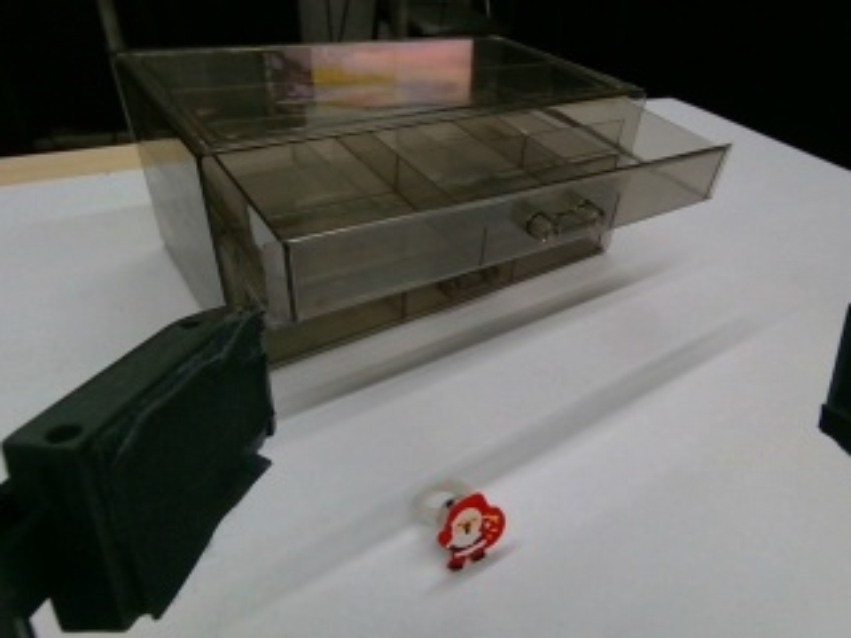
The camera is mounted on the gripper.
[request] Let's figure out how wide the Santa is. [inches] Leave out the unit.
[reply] 0.9
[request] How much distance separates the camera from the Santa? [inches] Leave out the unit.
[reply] 7.5
